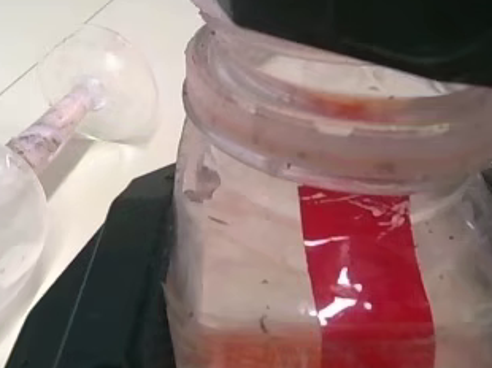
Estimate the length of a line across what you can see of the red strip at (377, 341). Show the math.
True span ≈ 1.1 cm
Opposite edges: (322, 345), (433, 339)
Span in the image = √((433 - 322)² + (345 - 339)²) = 111 px
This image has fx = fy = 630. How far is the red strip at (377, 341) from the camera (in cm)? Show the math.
Depth = focal length × true span / span in the image = 630 × 1.1 / 111 = 6.2 cm
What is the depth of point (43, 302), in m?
0.064
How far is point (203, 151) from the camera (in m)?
0.072
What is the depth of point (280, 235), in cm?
6.5
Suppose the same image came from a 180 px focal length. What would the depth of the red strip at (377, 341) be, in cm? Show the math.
Depth = focal length × true span / span in the image = 180 × 1.1 / 111 = 1.8 cm
